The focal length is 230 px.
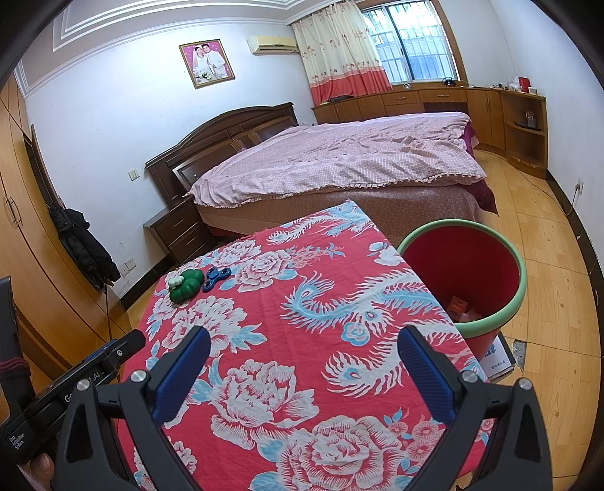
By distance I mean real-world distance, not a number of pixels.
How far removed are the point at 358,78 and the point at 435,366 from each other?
3591 mm

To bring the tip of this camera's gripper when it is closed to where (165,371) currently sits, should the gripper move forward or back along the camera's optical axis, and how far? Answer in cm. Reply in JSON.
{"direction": "back", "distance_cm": 5.9}

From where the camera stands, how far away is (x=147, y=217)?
173.4 cm

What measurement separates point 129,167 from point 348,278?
7.067 ft

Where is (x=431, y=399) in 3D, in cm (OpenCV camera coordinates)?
(4.9, 5.3, 6.7)

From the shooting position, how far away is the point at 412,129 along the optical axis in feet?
3.908

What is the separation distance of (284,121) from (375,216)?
2488mm

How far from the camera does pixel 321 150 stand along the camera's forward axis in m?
1.439

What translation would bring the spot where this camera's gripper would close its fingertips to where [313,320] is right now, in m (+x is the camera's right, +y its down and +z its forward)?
(0.013, 0.040, 0.169)

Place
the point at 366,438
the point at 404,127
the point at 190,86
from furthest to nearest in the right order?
the point at 190,86 > the point at 404,127 > the point at 366,438

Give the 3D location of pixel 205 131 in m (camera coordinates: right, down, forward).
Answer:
(-0.990, -1.334, 1.935)

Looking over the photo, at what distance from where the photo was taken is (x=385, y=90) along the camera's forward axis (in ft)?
7.886

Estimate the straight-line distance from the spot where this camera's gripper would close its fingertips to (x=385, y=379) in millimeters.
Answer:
140

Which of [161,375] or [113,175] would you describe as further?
[113,175]

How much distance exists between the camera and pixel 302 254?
1.420 ft

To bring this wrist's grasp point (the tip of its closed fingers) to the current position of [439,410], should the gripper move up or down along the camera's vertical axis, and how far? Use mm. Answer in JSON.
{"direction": "down", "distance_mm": 17}

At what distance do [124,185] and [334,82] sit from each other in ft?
10.001

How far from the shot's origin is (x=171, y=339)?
36.1 cm

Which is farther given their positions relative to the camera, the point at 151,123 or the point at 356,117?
the point at 356,117

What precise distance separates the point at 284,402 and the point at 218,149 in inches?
94.38

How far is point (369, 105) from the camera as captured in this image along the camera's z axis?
99.15 inches

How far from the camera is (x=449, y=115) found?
53.83 inches

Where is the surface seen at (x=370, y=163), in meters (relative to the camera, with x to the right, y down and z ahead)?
(0.270, -0.394, 0.839)

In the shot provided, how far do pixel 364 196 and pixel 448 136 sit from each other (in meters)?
0.674

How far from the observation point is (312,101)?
298.8 centimetres

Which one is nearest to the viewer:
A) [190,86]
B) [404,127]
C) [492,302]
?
[492,302]

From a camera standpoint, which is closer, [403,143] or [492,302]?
[492,302]
